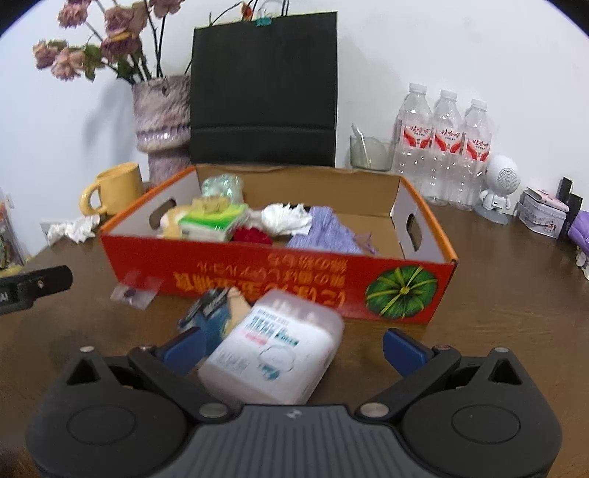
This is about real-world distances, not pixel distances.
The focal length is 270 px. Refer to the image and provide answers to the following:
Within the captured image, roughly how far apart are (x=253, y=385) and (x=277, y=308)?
0.061 metres

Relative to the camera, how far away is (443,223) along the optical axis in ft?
1.364

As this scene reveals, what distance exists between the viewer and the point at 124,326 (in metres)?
0.220

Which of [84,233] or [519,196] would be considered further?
[519,196]

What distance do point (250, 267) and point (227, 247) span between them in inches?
0.96

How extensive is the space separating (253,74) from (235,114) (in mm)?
76

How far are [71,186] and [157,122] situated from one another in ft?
1.941

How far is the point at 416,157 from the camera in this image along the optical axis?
0.436 meters

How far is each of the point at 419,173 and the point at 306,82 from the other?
10.24 inches

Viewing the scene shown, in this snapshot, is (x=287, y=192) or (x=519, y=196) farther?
(x=519, y=196)

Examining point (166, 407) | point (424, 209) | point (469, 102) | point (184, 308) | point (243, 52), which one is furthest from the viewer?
point (469, 102)

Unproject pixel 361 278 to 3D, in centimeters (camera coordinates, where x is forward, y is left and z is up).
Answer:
(20.5, -5.1, -1.0)

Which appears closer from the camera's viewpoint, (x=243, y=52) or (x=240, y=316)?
(x=240, y=316)

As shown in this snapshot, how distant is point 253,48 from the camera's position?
33.7 centimetres

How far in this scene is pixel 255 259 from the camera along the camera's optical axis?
21.0 cm

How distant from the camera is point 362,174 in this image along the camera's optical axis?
0.376 metres

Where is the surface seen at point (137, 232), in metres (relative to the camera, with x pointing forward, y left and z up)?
(0.283, 0.186, 0.038)

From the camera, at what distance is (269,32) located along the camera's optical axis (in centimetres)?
31.7

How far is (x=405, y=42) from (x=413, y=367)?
0.548m

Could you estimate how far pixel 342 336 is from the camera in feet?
0.722

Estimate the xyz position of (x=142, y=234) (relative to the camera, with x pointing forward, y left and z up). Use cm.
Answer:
(29.2, 18.4, 3.7)

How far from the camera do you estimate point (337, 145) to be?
50.6 centimetres

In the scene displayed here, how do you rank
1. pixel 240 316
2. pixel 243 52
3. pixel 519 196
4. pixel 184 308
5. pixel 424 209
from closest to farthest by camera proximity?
pixel 240 316 → pixel 184 308 → pixel 424 209 → pixel 243 52 → pixel 519 196
